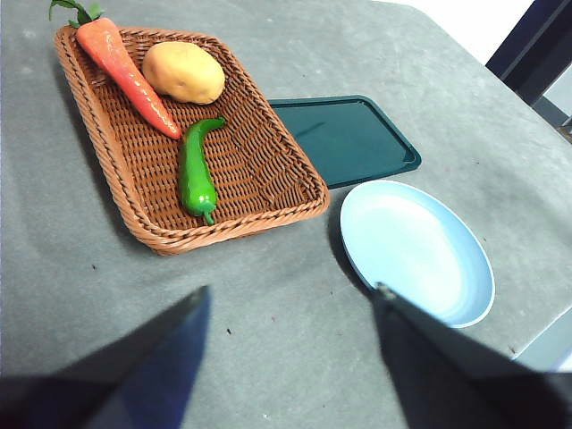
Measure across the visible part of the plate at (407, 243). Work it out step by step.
Physical span ~ 19.7 cm
Edges: (341, 212), (494, 286)
Apparent span = sqrt((494 - 341)**2 + (286 - 212)**2) = 170 px
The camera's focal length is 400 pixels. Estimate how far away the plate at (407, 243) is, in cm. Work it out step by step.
Depth = focal length * physical span / apparent span = 400 * 19.7 / 170 = 46.4 cm
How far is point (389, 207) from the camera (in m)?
0.522
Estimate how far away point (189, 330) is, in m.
0.108
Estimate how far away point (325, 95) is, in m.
0.641
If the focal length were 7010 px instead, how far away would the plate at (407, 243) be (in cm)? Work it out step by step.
Depth = focal length * physical span / apparent span = 7010 * 19.7 / 170 = 812.3 cm
